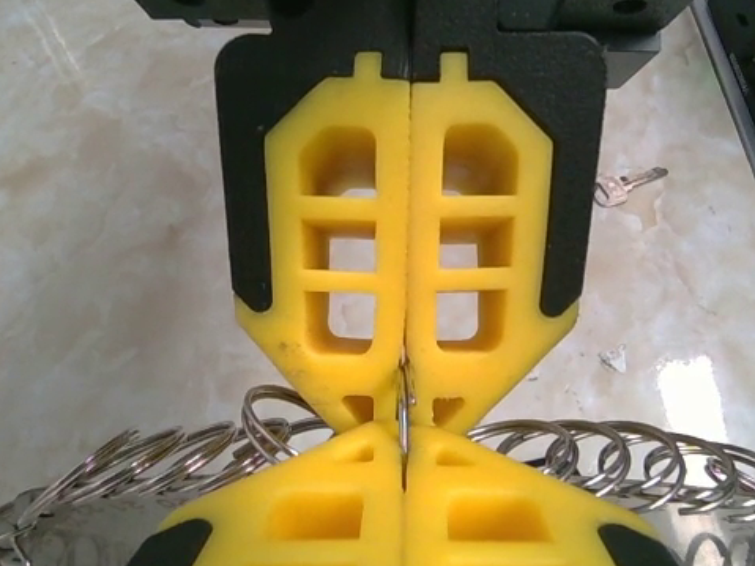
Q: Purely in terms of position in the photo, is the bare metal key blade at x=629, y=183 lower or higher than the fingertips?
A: higher
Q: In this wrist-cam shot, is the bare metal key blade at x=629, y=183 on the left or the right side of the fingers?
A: right
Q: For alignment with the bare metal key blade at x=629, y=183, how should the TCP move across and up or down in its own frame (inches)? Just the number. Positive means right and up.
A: 5.5, -2.7
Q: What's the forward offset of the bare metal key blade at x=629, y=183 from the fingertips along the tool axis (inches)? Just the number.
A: 11.4
